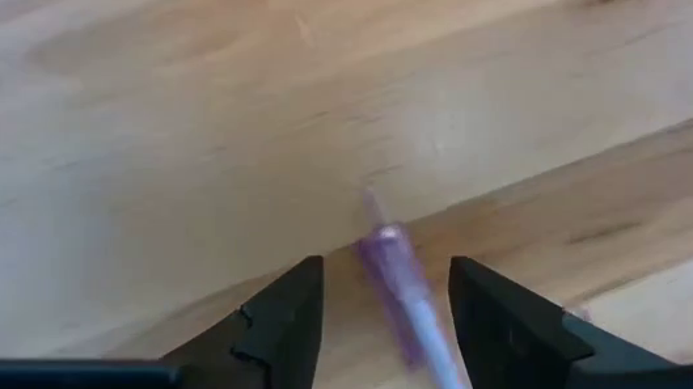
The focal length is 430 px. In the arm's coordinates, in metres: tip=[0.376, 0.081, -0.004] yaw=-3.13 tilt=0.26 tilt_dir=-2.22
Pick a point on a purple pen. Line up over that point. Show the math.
Purple pen: pixel (408, 308)
Going straight down, the gripper lands at: (384, 265)
Error right in the picture ~ 0.007 m
Error up in the picture ~ -0.014 m
Picture right, in the arm's axes = (cos(yaw), sin(yaw)) = (cos(-3.13), sin(-3.13)) = (-1.000, -0.012)
Picture up, in the arm's axes = (-sin(yaw), cos(yaw)) = (0.012, -1.000)
Move = error right * picture right + error up * picture up = 0.007 * (-1.000, -0.012) + (-0.014) * (0.012, -1.000) = (-0.007, 0.014) m
Target = tip + move = (0.376, 0.081) + (-0.007, 0.014) = (0.369, 0.095) m
Length of the move = sqrt((-0.007)**2 + 0.014**2) = 0.016 m
Lined up before moving (within 0.02 m)? 0.016 < 0.02, so yes
